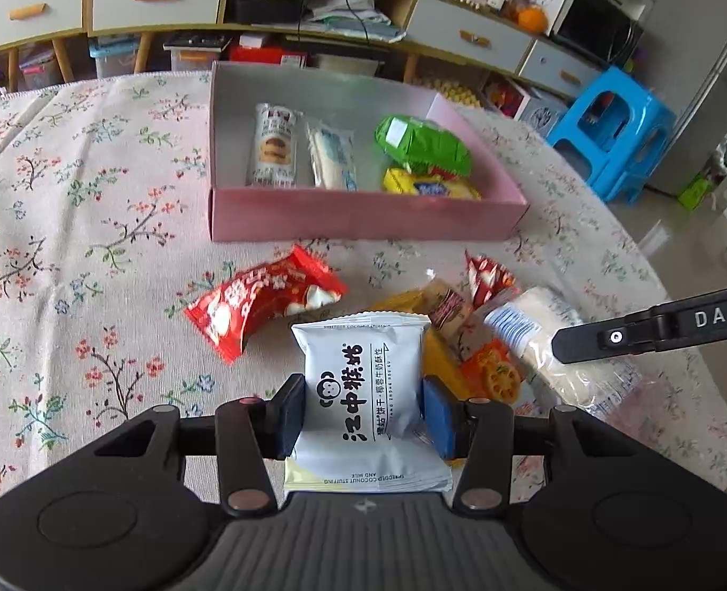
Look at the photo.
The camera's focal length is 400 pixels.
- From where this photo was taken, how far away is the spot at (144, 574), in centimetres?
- 3.8 cm.
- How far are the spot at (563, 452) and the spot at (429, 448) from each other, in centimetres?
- Approximately 6.8 cm.
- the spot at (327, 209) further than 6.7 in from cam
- Yep
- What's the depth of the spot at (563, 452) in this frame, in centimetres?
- That's 7.1 cm.
